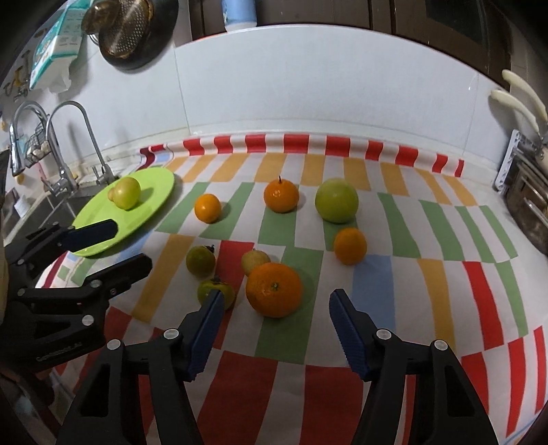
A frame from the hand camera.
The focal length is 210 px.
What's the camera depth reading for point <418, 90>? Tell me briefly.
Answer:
By my estimate, point <418, 90> is 24.1 cm from the camera.
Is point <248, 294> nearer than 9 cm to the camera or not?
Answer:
Nope
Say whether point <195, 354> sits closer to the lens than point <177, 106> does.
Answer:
Yep
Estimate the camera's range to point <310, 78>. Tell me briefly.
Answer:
By my estimate, point <310, 78> is 27.9 cm from the camera.
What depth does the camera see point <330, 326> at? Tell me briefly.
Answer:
From the lens, point <330, 326> is about 14.9 cm away.
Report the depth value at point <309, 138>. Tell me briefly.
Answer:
The distance between the lens and point <309, 138> is 33.7 cm.
